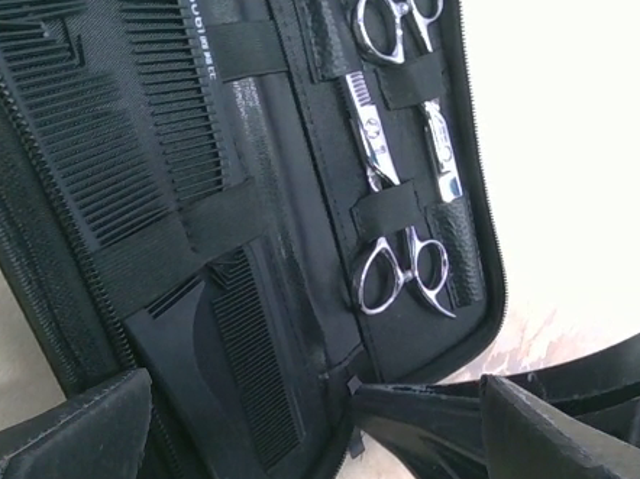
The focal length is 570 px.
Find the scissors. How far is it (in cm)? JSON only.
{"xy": [381, 168], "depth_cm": 23.4}
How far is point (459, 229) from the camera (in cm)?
26.8
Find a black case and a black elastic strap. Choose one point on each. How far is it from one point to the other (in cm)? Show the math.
Black case: at (133, 107), depth ≈ 15.8 cm
Black elastic strap: at (245, 47), depth ≈ 19.1 cm
Gap across the image ≈ 4.1 cm
Depth gap = 19.1 - 15.8 = 3.3 cm
Straight-line distance = √(gap across the image² + depth gap²) = √(4.1² + 3.3²) = 5.3 cm
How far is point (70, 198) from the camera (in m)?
0.141
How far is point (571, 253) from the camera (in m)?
0.370
